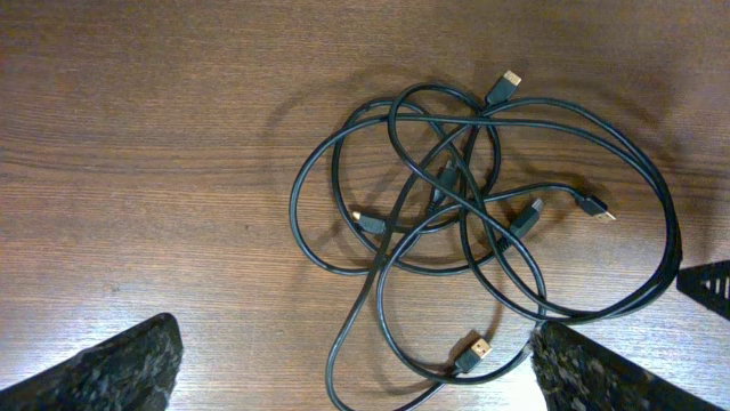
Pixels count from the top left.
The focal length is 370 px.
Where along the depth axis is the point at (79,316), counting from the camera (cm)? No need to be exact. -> 31 centimetres
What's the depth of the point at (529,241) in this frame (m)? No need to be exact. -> 0.31 metres
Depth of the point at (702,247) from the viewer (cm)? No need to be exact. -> 31 centimetres
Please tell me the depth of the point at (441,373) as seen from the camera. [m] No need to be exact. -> 0.31 metres
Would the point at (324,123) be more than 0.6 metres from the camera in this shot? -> no
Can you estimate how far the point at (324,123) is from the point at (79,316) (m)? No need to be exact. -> 0.26 metres
